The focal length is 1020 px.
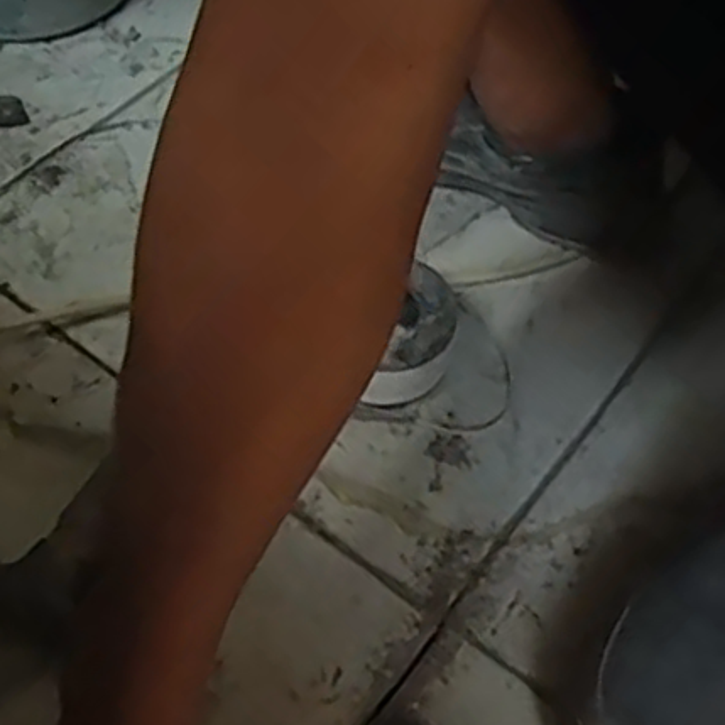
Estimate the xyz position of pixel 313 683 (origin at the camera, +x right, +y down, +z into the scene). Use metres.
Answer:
(-0.024, 0.157, 0.506)

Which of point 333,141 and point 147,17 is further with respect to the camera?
point 147,17

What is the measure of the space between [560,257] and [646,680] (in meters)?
0.298

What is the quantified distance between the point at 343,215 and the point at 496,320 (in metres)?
0.337

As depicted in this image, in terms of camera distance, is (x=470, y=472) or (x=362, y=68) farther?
(x=470, y=472)

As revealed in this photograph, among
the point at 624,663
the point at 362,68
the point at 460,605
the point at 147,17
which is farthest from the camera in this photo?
the point at 147,17

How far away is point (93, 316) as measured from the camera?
2.042 feet

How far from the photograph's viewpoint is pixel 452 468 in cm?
57.9

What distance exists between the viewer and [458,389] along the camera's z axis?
60.5 cm

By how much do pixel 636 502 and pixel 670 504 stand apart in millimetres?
18

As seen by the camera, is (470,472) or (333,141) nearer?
(333,141)

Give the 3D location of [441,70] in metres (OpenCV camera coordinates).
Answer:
(0.024, -0.088, 0.304)

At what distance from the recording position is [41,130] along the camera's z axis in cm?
72.0

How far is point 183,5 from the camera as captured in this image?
0.813 m

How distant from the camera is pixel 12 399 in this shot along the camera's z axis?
1.943ft

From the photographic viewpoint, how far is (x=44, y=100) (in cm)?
73.8

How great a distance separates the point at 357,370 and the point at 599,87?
0.339m

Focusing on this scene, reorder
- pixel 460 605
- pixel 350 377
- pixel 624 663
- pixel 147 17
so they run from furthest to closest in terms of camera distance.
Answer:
pixel 147 17, pixel 460 605, pixel 624 663, pixel 350 377

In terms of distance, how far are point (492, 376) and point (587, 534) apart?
0.111 metres

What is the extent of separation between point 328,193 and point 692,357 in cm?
38.9

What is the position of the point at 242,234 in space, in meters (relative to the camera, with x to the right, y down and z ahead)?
(-0.036, -0.039, 0.303)

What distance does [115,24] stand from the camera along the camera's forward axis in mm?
788

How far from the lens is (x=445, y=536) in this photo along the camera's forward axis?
0.556 m
